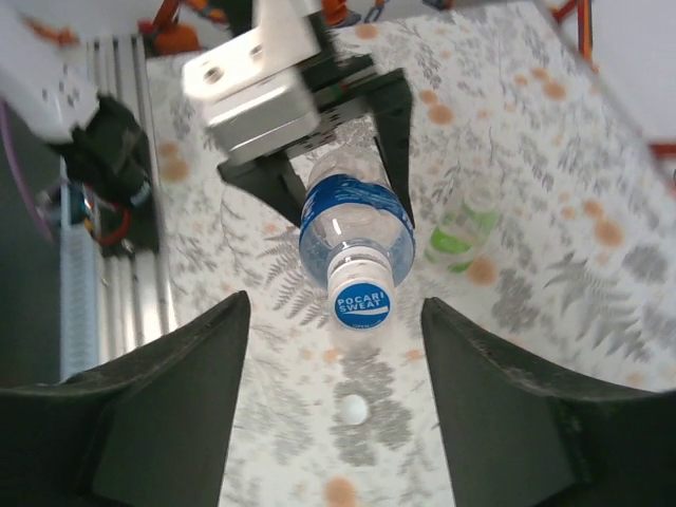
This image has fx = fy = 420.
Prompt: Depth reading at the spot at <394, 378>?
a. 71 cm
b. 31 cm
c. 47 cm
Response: c

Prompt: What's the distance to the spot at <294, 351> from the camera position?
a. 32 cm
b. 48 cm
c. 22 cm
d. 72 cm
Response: b

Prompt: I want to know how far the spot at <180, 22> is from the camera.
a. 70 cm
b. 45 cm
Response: a

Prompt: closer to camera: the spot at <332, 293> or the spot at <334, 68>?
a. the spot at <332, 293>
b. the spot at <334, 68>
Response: b

